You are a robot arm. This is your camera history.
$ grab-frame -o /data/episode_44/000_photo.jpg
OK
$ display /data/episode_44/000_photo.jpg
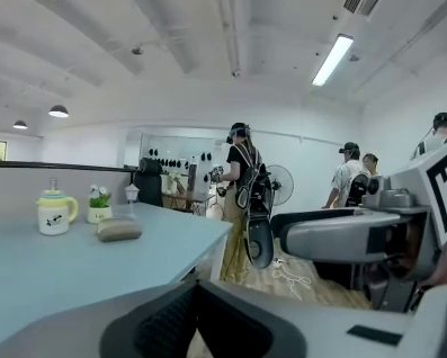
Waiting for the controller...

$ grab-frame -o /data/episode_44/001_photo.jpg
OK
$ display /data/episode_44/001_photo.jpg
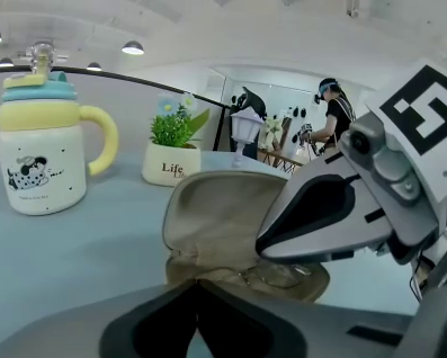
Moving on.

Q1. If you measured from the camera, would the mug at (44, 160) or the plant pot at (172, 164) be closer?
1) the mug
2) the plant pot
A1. 1

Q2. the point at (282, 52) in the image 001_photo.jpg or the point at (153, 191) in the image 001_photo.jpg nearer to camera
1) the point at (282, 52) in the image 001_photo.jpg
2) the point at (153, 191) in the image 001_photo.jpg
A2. 2

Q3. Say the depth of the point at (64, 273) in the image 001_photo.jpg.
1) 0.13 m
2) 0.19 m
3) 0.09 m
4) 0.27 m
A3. 3

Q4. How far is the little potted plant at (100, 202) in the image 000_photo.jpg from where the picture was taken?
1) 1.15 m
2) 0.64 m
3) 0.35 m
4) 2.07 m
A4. 2

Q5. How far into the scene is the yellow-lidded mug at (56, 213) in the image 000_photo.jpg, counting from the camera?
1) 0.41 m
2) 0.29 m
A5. 1

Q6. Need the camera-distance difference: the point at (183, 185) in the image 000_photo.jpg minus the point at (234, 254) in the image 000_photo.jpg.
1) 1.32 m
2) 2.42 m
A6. 1

